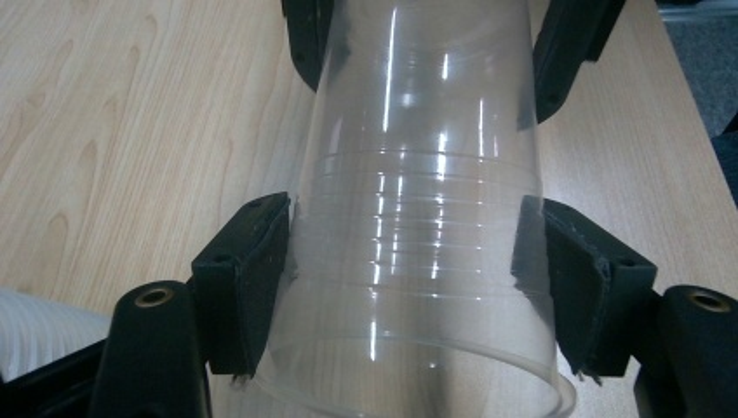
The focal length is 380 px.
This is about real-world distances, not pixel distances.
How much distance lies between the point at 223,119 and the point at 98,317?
0.13 m

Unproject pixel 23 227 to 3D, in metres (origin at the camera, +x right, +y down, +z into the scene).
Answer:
(-0.198, 0.010, 0.214)

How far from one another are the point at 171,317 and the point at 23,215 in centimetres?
23.0

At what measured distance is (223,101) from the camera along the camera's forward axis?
0.782ft

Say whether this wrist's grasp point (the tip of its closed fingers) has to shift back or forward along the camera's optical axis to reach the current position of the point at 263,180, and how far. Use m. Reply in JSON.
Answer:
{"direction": "forward", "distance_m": 0.095}

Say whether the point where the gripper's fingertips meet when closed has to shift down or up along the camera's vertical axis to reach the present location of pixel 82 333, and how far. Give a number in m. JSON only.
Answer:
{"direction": "down", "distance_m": 0.039}

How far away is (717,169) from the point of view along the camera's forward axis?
0.18 m

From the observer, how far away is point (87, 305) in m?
0.19

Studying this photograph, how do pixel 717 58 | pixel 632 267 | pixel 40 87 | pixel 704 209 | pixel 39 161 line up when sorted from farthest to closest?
pixel 717 58 → pixel 40 87 → pixel 39 161 → pixel 704 209 → pixel 632 267

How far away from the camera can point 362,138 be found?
0.270ft

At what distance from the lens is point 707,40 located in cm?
99.5

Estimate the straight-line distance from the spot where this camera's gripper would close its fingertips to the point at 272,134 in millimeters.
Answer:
137

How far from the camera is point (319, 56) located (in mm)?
93

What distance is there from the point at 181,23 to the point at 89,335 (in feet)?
0.76

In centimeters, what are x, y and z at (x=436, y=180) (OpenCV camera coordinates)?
(1.4, -0.6, 7.7)

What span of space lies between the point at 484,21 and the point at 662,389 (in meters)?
0.08

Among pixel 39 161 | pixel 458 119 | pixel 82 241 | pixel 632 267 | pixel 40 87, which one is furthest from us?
pixel 40 87

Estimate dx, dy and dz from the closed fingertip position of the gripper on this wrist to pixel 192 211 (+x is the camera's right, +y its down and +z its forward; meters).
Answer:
(-0.106, -0.006, 0.092)

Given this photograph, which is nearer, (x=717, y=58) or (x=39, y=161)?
(x=39, y=161)

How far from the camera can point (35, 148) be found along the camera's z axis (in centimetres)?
24.1

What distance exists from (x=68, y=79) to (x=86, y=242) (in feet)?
0.46

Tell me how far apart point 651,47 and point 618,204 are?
0.11 metres

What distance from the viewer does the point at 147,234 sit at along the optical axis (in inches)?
7.97

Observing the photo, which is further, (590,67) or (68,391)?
(590,67)

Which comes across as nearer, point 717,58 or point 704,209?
point 704,209

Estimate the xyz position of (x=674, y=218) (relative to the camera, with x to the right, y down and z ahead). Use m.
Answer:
(0.142, 0.004, 0.174)

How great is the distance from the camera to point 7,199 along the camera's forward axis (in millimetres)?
225
